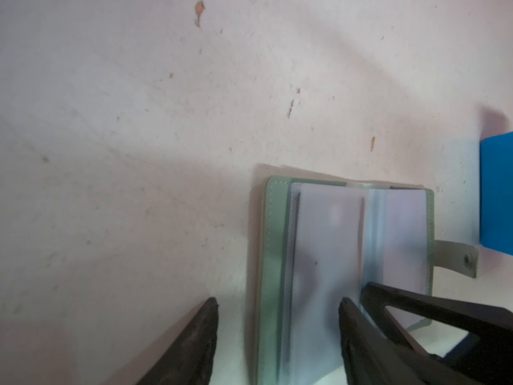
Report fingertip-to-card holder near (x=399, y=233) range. 111 mm
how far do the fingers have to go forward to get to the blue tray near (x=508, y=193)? 125 mm
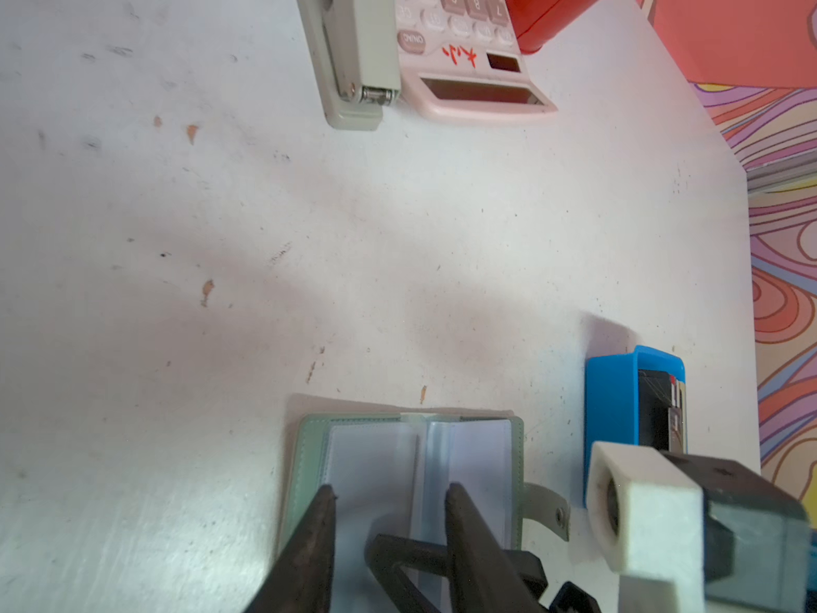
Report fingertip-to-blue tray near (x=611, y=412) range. 242 mm
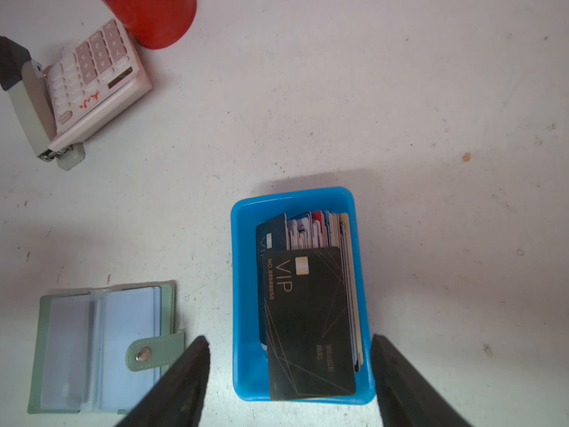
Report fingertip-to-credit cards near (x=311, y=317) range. 67 mm
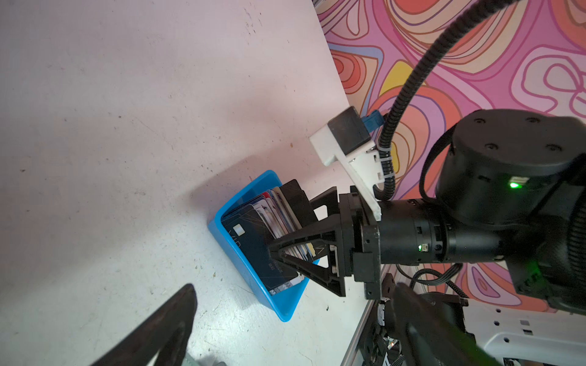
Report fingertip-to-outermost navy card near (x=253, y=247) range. 131 mm
